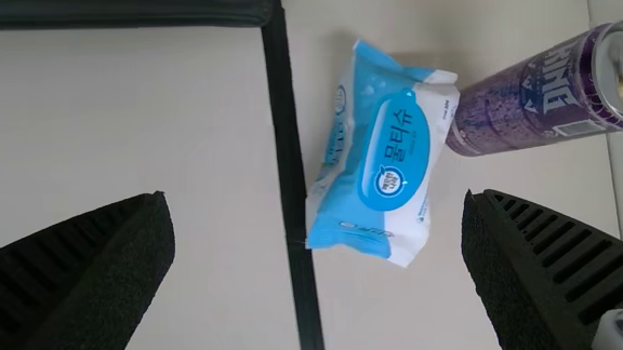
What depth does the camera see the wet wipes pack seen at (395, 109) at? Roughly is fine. around 280 mm
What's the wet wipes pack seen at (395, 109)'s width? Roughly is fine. around 81 mm
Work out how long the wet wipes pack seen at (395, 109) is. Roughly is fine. around 137 mm
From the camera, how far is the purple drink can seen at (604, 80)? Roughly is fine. around 216 mm
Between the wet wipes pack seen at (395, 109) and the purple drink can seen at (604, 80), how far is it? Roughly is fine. around 119 mm
